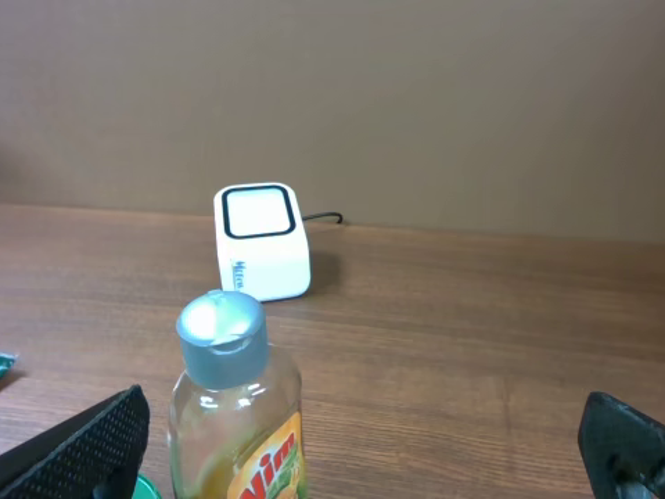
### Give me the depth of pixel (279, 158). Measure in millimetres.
Roughly 615 mm from the viewpoint.

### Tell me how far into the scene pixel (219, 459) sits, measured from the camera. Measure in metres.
Around 0.167 m.

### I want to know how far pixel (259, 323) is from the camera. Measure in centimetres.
Approximately 16.5 cm.

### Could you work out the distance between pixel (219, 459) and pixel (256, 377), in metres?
About 0.032 m apart.

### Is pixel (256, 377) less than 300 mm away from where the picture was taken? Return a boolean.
true

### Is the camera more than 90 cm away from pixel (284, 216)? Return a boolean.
false

